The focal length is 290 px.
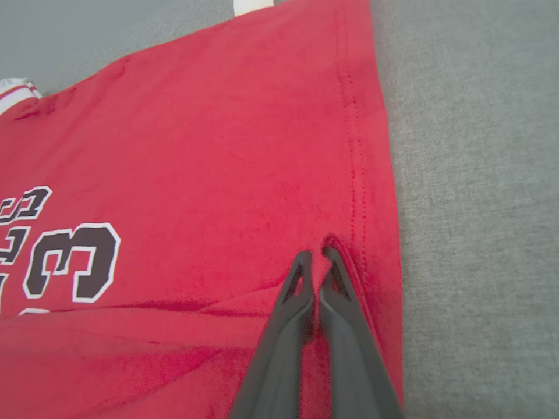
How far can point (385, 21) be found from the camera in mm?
144

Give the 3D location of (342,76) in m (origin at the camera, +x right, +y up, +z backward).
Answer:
(0.030, 0.062, -0.136)

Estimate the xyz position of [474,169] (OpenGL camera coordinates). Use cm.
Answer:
(7.3, 1.5, -10.0)

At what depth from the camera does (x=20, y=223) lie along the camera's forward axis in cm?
20.7

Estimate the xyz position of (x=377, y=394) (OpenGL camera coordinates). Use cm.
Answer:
(1.8, -3.5, -4.9)

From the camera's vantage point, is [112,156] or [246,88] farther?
[112,156]

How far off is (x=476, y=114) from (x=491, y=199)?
0.037m

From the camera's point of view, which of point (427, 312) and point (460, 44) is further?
point (460, 44)

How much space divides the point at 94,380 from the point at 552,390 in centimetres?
18.3

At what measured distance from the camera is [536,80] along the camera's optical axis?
10.2 cm

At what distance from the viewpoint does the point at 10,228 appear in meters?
0.210

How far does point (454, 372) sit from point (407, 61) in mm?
128

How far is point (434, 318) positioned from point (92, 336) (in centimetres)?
15.2

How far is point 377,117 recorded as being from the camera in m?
0.122

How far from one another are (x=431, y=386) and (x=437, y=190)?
6.9cm

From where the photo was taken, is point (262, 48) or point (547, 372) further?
point (262, 48)

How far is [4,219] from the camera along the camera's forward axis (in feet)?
0.713

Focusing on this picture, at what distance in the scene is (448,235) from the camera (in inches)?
3.78

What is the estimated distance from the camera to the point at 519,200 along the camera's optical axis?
9.1 centimetres

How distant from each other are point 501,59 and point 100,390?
228mm

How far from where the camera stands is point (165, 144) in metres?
0.174

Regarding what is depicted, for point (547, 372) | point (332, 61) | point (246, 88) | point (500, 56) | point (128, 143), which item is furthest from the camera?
point (128, 143)

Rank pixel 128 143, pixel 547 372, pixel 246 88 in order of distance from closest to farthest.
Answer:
pixel 547 372
pixel 246 88
pixel 128 143
